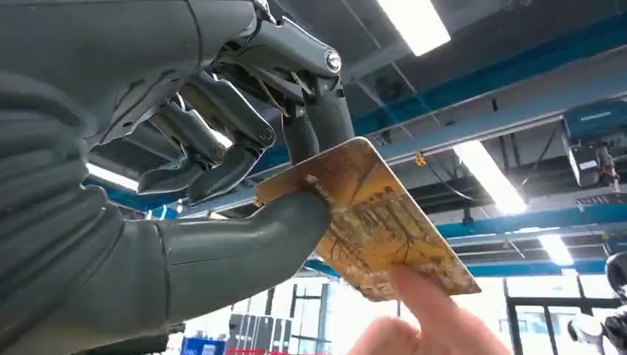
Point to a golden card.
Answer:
(377, 222)

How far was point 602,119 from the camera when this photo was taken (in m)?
1.528
